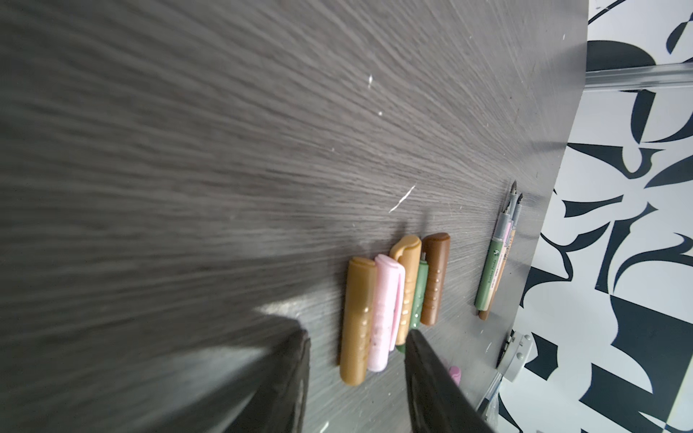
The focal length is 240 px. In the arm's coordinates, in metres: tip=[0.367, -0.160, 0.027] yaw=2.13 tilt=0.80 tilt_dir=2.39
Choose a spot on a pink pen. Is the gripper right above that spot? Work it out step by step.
Pink pen: at (388, 295)
Where the gripper would land: (327, 324)
Offset right in the image ≈ 0.029 m
Offset up in the image ≈ 0.004 m
Image right, in the arm's axes = (cos(yaw), sin(yaw)) = (cos(2.13), sin(2.13)) = (-0.531, 0.848)
Image up, in the arm's axes = (-sin(yaw), cos(yaw)) = (-0.848, -0.531)
Move = offset right × image right + offset up × image up = 0.029 × (-0.531, 0.848) + 0.004 × (-0.848, -0.531) = (-0.019, 0.022) m
Goal = tip + move = (0.367, -0.160) + (-0.019, 0.022) = (0.348, -0.138) m
Length of the move = √((-0.019)² + 0.022²) = 0.029 m
Lined up (within 0.02 m)? 0.029 ≥ 0.02, so no
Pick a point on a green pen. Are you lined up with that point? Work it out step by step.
Green pen: at (484, 292)
Where the gripper would land: (327, 324)
Offset right in the image ≈ 0.226 m
Offset up in the image ≈ -0.092 m, ignoring height (the point only appears above the landing spot because of the viewpoint)
Image right, in the arm's axes = (cos(yaw), sin(yaw)) = (cos(2.13), sin(2.13)) = (-0.531, 0.848)
Image up, in the arm's axes = (-sin(yaw), cos(yaw)) = (-0.848, -0.531)
Move = offset right × image right + offset up × image up = 0.226 × (-0.531, 0.848) + (-0.092) × (-0.848, -0.531) = (-0.042, 0.241) m
Goal = tip + move = (0.367, -0.160) + (-0.042, 0.241) = (0.325, 0.081) m
Length of the move = √((-0.042)² + 0.241²) = 0.245 m
Lined up (within 0.02 m)? 0.245 ≥ 0.02, so no
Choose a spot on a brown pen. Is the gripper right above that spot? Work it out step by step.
Brown pen: at (362, 272)
Where the gripper would land: (327, 324)
Offset right in the image ≈ 0.011 m
Offset up in the image ≈ 0.024 m
Image right, in the arm's axes = (cos(yaw), sin(yaw)) = (cos(2.13), sin(2.13)) = (-0.531, 0.848)
Image up, in the arm's axes = (-sin(yaw), cos(yaw)) = (-0.848, -0.531)
Move = offset right × image right + offset up × image up = 0.011 × (-0.531, 0.848) + 0.024 × (-0.848, -0.531) = (-0.026, -0.003) m
Goal = tip + move = (0.367, -0.160) + (-0.026, -0.003) = (0.341, -0.163) m
Length of the move = √((-0.026)² + (-0.003)²) = 0.026 m
Lined up (within 0.02 m)? 0.026 ≥ 0.02, so no
